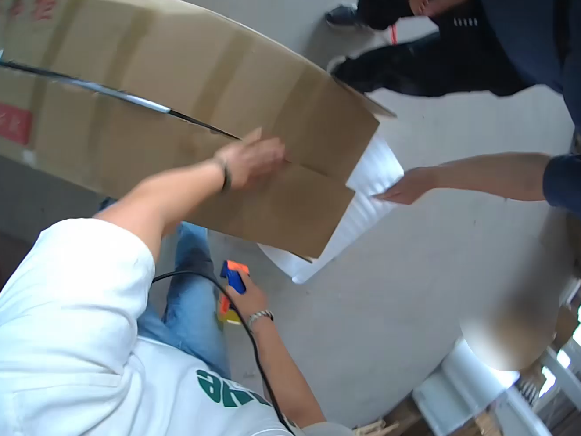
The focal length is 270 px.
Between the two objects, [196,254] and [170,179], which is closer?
[170,179]

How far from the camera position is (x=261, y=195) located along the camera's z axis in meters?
0.60

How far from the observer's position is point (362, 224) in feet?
2.97

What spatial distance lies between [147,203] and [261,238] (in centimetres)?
40.4

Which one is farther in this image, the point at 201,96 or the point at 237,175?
the point at 237,175

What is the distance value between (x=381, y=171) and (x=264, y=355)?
2.074ft

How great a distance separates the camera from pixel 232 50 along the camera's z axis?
43.0 cm

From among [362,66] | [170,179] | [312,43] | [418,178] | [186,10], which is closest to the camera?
[170,179]

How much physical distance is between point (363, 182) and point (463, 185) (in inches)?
14.60

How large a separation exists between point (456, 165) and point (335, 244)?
1.690 ft

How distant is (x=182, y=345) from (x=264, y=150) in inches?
16.68

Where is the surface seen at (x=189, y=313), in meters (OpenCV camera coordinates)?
(-0.235, 0.221, 0.572)

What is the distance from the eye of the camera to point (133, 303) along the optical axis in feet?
0.59

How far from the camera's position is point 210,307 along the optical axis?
1.984 feet

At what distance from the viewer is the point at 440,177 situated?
0.49 meters

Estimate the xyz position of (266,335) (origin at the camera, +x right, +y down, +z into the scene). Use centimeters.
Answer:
(-4.7, 22.3, 48.1)

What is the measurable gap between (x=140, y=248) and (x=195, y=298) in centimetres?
44.4

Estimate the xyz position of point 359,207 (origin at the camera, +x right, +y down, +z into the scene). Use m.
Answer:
(0.224, -0.034, 0.860)

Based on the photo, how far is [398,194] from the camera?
560 mm

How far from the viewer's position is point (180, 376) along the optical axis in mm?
203

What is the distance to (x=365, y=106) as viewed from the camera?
23.41 inches

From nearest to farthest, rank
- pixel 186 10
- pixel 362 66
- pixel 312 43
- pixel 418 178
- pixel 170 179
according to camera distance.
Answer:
pixel 170 179, pixel 186 10, pixel 418 178, pixel 362 66, pixel 312 43
